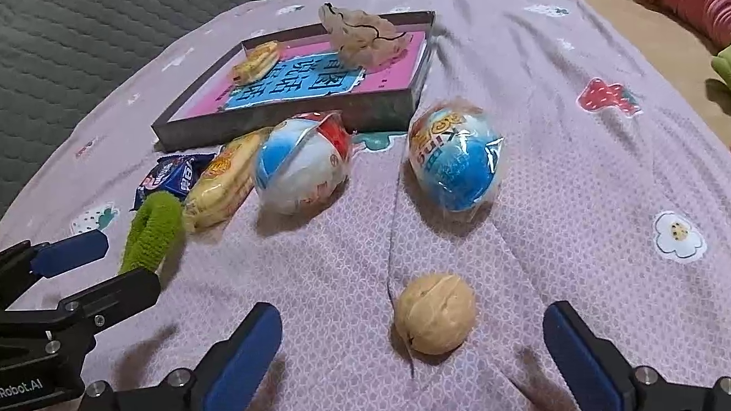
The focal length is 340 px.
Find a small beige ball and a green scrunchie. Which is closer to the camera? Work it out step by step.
Small beige ball: pixel (437, 307), depth: about 12.7 cm
Green scrunchie: pixel (155, 225), depth: about 15.4 cm
Depths: 12.7 < 15.4
Closer: small beige ball
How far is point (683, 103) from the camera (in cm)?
25.6
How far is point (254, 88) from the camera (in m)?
0.362
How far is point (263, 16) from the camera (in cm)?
61.6
